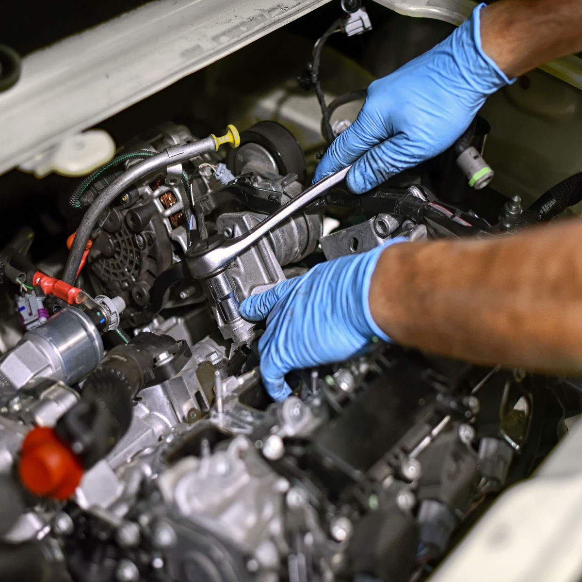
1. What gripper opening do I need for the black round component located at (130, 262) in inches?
3.7 inches
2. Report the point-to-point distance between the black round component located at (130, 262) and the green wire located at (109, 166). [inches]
About 4.3 inches.
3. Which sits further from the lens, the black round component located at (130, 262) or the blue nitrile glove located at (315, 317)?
Probably the black round component.
